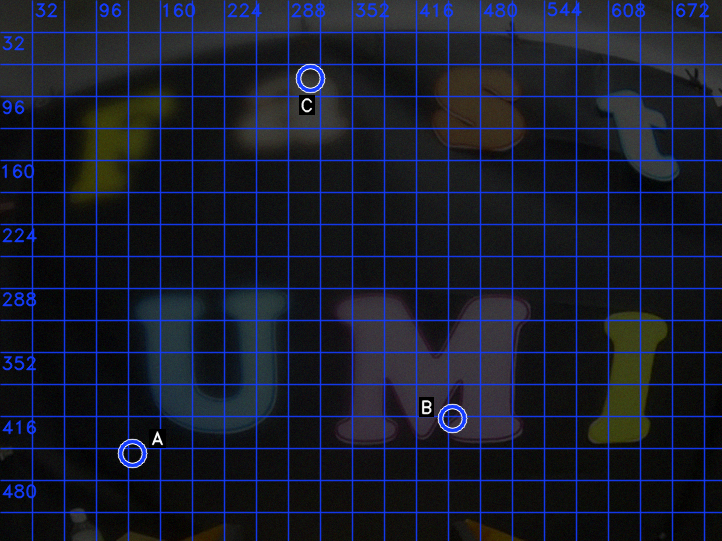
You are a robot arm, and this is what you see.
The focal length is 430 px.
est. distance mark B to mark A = 0.705 m
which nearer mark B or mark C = mark B
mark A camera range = 0.769 m
